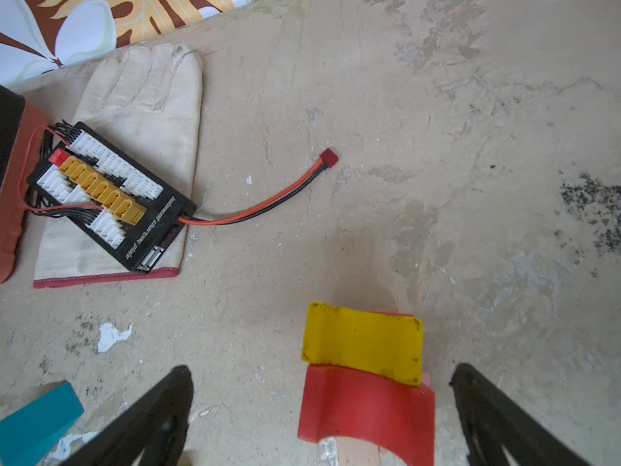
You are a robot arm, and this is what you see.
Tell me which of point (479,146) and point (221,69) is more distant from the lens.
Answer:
point (221,69)
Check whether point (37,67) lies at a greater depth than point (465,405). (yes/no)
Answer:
yes
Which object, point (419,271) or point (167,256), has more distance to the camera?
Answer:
point (167,256)
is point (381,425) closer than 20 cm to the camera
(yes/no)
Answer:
yes
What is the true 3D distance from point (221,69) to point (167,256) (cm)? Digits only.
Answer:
20.0
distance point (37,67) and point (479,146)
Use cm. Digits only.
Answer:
56.0
